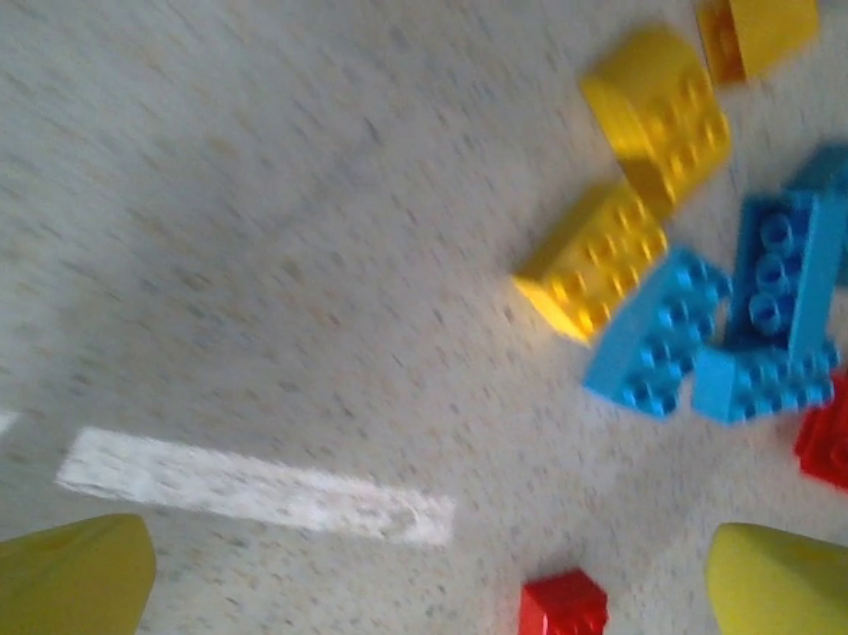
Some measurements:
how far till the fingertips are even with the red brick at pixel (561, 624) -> About 3.3 in
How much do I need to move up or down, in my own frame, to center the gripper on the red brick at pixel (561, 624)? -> 5.2 in down
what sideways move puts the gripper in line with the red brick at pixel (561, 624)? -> 2.2 in right
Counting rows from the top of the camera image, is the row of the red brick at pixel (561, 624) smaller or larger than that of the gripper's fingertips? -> Larger
